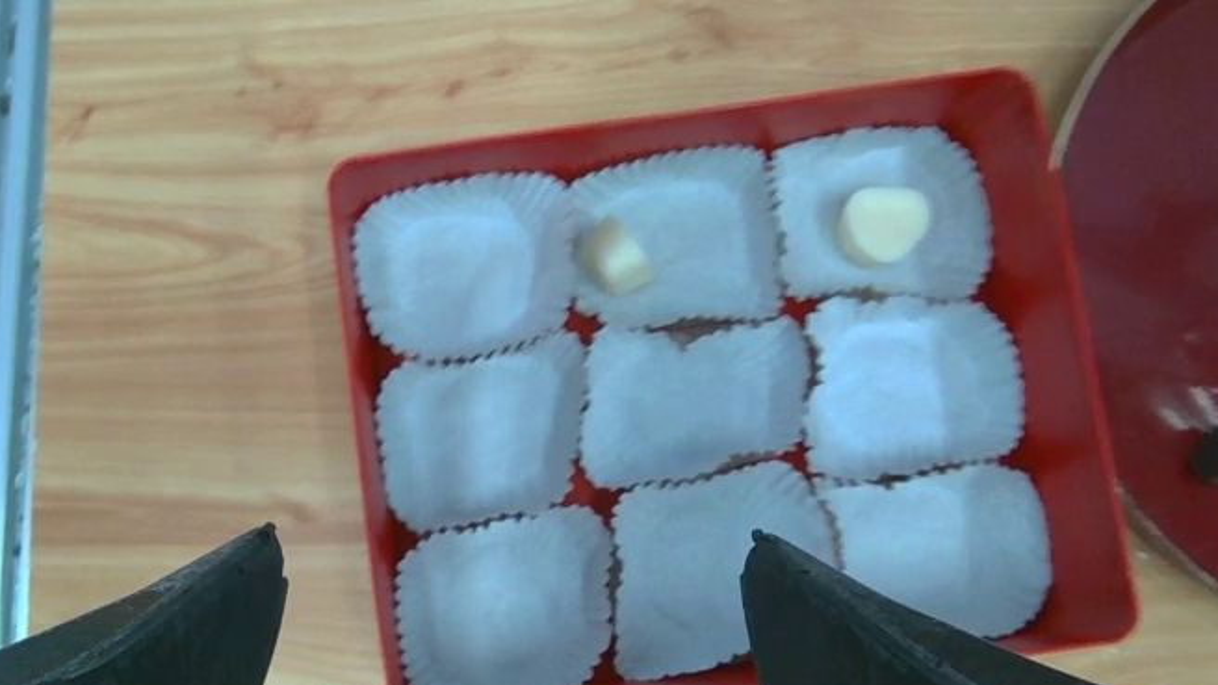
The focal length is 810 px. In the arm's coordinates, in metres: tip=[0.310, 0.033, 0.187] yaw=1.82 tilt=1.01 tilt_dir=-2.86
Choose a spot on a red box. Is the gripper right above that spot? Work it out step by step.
Red box: at (977, 103)
Spot straight below the gripper: (532, 548)
Error right in the picture ≈ 0.162 m
Error up in the picture ≈ 0.164 m
Picture right, in the arm's axes = (cos(yaw), sin(yaw)) = (cos(1.82), sin(1.82)) = (-0.247, 0.969)
Picture up, in the arm's axes = (-sin(yaw), cos(yaw)) = (-0.969, -0.247)
Move = error right × picture right + error up × picture up = 0.162 × (-0.247, 0.969) + 0.164 × (-0.969, -0.247) = (-0.199, 0.116) m
Target = tip + move = (0.310, 0.033) + (-0.199, 0.116) = (0.111, 0.149) m
Length of the move = √((-0.199)² + 0.116²) = 0.230 m
Lined up (within 0.02 m)? 0.230 ≥ 0.02, so no
